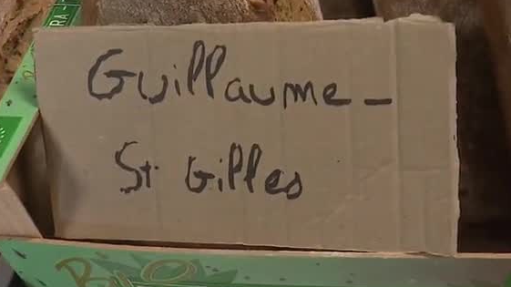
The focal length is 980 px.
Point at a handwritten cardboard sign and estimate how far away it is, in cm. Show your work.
Location: (255, 135)
Opposite edges: (45, 125), (454, 141)
Apparent size = sqrt((454 - 45)^2 + (141 - 125)^2) = 409 px
Real size: about 18.3 cm
Distance = focal length * real size / apparent size = 980 * 18.3 / 409 = 43.8 cm
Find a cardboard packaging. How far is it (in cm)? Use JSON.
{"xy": [398, 272], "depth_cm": 44.1}
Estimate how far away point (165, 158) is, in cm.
44.9
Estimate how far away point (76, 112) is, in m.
0.45
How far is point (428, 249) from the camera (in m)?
0.43
